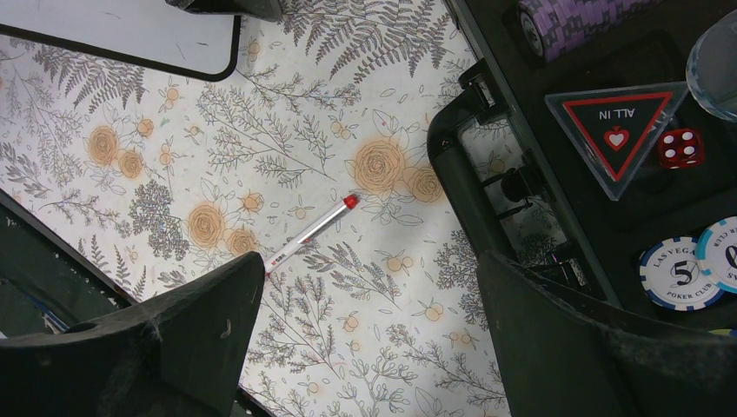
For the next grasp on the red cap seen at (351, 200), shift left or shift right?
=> left
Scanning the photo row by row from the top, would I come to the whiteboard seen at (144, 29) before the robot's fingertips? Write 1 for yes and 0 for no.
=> 1
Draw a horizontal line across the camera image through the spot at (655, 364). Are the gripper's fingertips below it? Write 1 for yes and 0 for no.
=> 0
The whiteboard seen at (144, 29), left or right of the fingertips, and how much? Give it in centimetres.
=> left by 21.3 cm
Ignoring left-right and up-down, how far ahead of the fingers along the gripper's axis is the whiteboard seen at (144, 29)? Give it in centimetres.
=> ~27.3 cm
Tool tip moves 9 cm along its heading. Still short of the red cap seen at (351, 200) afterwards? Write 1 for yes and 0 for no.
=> 1
